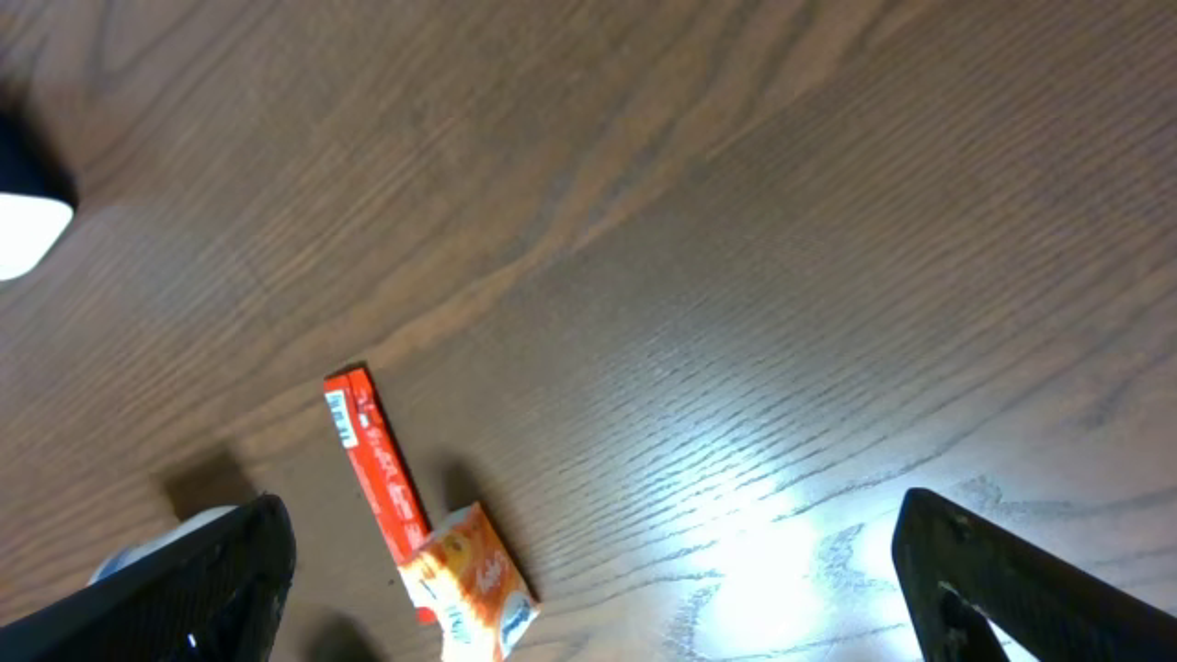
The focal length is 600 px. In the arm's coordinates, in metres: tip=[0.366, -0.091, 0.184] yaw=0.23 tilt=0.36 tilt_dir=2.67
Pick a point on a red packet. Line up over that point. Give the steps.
Red packet: pixel (365, 433)
Spot straight below the gripper: (701, 325)
Error right in the picture ~ -0.184 m
Error up in the picture ~ -0.072 m
Picture right, in the arm's axes = (cos(yaw), sin(yaw)) = (cos(0.23), sin(0.23)) = (0.974, 0.228)
Picture up, in the arm's axes = (-sin(yaw), cos(yaw)) = (-0.228, 0.974)
Move = error right * picture right + error up * picture up = -0.184 * (0.974, 0.228) + (-0.072) * (-0.228, 0.974) = (-0.163, -0.112) m
Target = tip + move = (0.366, -0.091) + (-0.163, -0.112) = (0.203, -0.203) m
Distance to move = sqrt((-0.163)**2 + (-0.112)**2) = 0.198 m
Lined up to begin with (within 0.02 m)? 0.198 >= 0.02, so no
